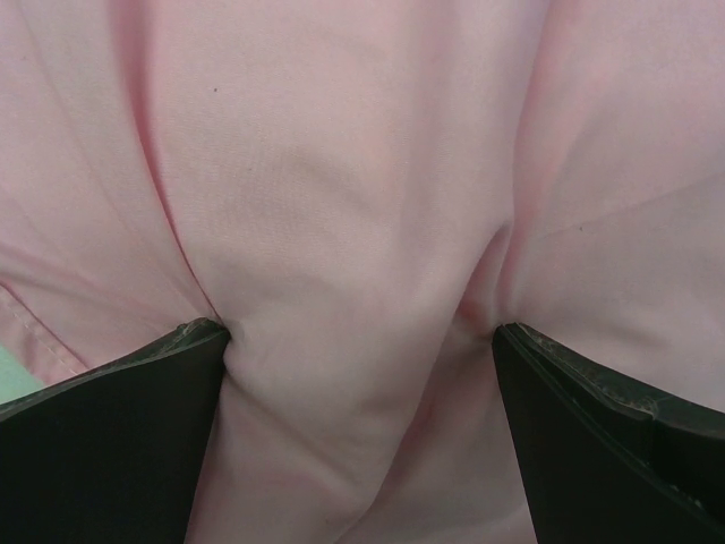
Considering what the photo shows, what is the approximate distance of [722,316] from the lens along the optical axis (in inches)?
5.69

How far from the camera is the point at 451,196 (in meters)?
0.128

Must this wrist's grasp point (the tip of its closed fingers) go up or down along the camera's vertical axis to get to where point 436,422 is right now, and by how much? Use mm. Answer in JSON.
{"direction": "down", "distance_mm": 29}

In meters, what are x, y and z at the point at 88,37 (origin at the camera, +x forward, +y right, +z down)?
(0.131, -0.073, -0.063)

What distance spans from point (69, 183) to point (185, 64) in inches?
1.89

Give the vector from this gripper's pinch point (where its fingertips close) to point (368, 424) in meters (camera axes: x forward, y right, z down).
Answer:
(-0.011, 0.002, 0.025)

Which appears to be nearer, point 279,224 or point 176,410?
point 176,410

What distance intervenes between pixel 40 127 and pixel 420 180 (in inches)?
4.32

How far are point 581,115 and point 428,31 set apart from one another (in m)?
0.048

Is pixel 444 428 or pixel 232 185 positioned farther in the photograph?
pixel 444 428

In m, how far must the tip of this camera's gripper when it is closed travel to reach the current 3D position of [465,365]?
0.034

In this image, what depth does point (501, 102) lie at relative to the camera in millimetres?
125

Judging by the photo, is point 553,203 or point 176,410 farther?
point 553,203

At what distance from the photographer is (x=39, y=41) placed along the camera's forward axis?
0.135 m

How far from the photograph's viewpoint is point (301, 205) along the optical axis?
0.130 m

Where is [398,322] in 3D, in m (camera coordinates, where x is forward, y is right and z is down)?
(0.130, 0.010, 0.013)

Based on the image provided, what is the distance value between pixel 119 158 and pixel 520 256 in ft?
0.379

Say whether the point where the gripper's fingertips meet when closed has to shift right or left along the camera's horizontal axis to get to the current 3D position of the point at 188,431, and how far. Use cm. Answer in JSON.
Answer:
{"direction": "left", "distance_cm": 4.1}

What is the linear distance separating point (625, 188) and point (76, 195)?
0.157 meters

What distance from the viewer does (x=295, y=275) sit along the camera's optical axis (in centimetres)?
13.2

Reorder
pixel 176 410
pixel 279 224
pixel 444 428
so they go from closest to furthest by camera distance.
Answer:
pixel 176 410 → pixel 279 224 → pixel 444 428

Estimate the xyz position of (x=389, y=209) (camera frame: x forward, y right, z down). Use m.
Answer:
(0.129, 0.007, -0.016)

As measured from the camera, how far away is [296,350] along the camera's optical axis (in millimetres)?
135

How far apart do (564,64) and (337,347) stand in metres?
0.099

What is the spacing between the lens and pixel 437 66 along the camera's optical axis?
126 millimetres

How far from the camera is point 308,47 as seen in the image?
0.130 meters

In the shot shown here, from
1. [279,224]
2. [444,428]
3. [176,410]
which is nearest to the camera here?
[176,410]
